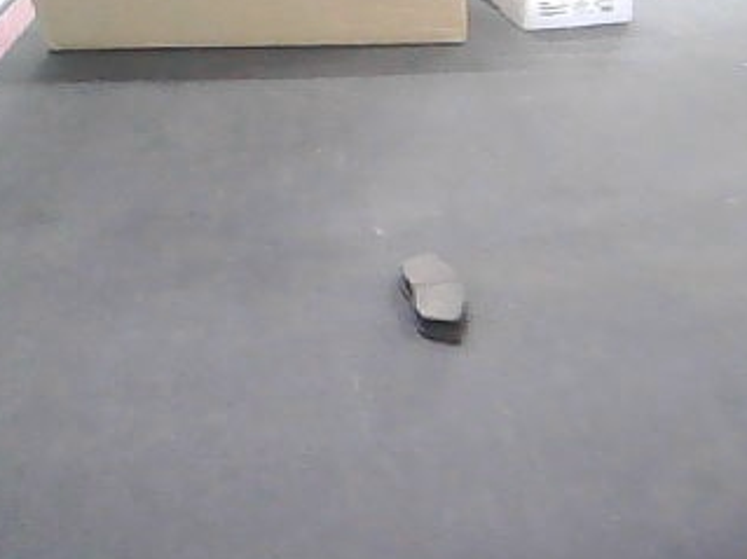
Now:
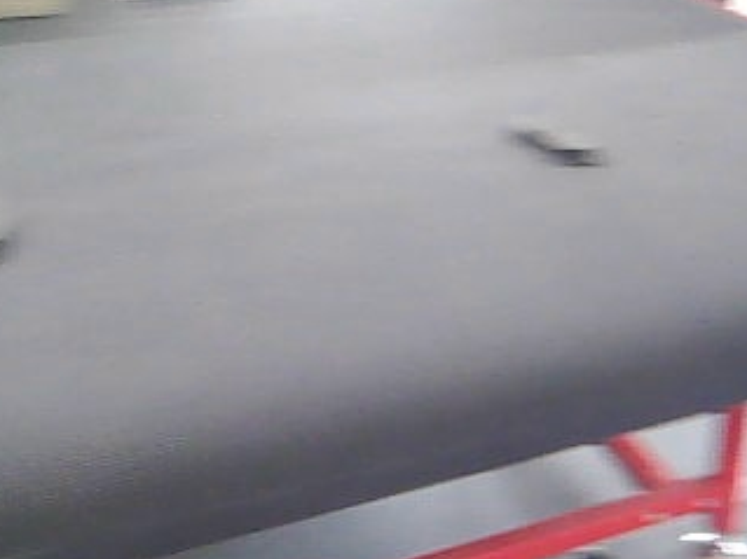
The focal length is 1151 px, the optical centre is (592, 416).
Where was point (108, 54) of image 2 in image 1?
[528, 94]
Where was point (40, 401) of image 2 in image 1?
[538, 537]
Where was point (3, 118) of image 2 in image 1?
[437, 162]
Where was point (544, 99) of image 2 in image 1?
out of view
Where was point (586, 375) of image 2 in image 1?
out of view
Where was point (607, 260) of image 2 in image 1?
out of view
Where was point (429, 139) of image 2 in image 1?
out of view
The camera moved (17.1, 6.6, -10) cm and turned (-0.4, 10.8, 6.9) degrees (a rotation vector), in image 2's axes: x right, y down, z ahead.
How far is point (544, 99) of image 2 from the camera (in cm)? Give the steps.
Match in image 1: out of view, so can't triangulate
Estimated depth ≈ 102.8 cm
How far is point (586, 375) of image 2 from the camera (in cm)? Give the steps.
Match in image 1: out of view, so can't triangulate
Estimated depth ≈ 67.9 cm
